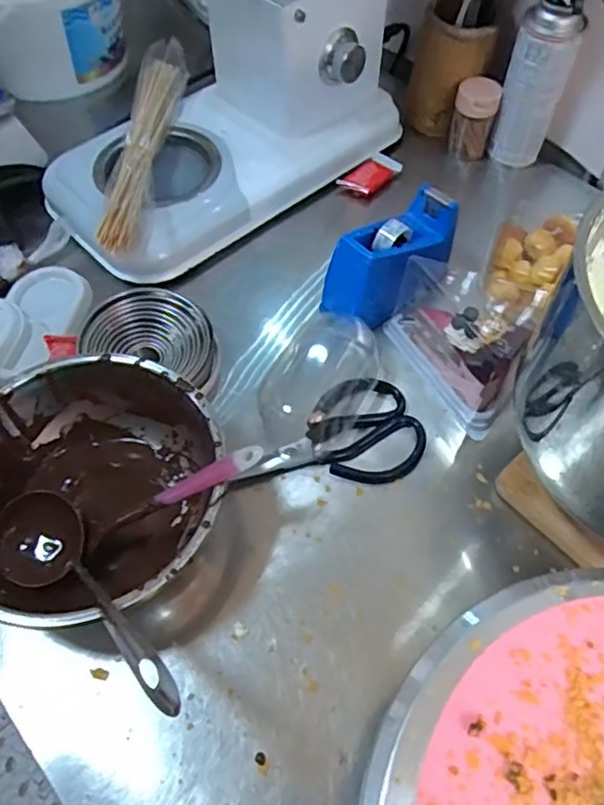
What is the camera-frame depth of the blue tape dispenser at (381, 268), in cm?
59.7
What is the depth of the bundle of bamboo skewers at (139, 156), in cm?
67.5
